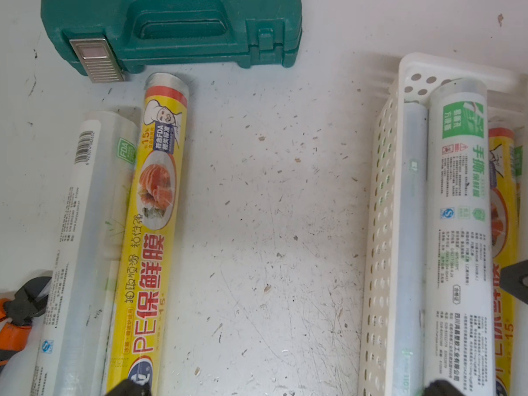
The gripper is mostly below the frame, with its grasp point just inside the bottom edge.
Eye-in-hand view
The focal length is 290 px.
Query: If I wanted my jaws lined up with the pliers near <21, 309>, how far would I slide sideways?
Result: 22.6 cm to the left
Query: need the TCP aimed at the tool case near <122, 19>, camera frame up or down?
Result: up
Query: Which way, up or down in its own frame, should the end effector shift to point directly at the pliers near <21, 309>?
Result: down
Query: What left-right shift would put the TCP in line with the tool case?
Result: 15.2 cm to the left
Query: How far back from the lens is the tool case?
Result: approximately 27.1 cm
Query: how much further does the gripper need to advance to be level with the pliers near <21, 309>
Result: approximately 13.1 cm
